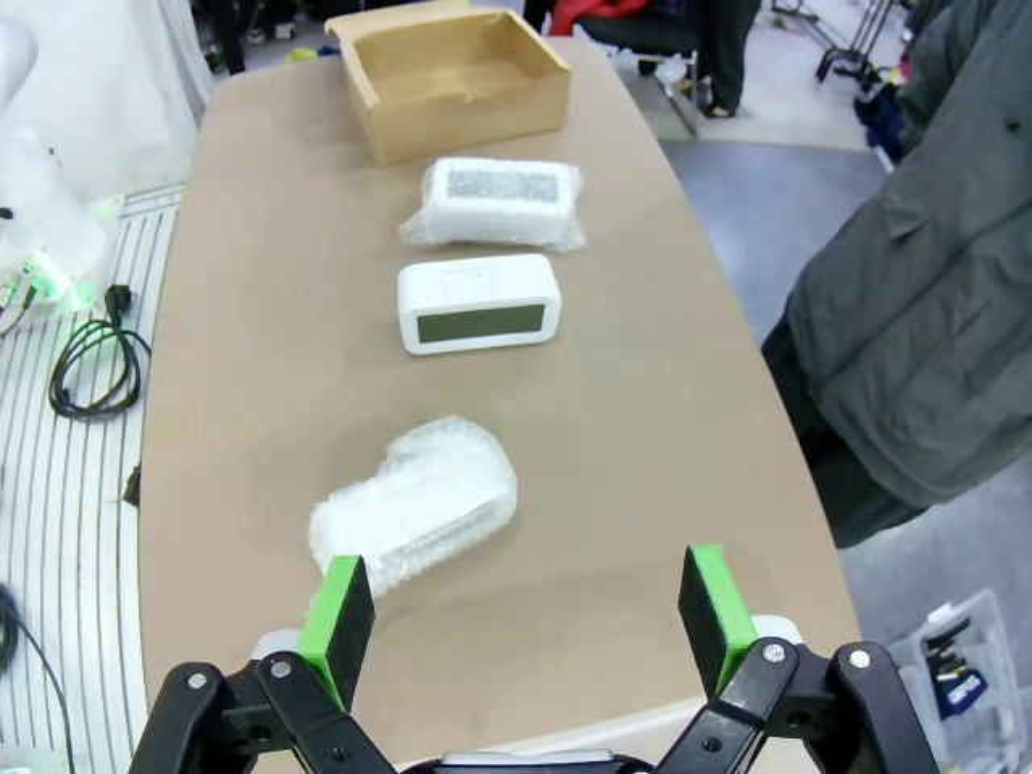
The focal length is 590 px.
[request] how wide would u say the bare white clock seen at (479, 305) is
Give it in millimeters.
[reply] 81 mm
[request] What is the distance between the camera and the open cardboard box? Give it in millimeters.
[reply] 731 mm
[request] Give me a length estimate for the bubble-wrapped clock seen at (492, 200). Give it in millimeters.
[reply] 151 mm
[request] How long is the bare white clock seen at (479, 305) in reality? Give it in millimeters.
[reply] 132 mm
